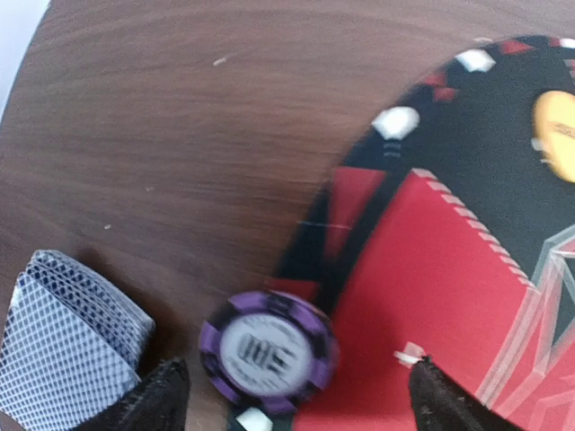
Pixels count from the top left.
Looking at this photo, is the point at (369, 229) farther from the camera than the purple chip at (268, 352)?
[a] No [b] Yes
[b]
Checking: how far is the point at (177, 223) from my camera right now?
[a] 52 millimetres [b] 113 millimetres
[b]
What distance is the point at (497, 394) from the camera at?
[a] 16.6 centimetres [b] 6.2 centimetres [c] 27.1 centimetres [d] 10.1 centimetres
[d]
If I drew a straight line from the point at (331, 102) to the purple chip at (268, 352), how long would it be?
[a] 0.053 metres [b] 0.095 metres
[b]
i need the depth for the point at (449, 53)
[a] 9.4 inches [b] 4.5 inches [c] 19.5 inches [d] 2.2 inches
[b]
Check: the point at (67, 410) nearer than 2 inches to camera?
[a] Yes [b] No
[b]
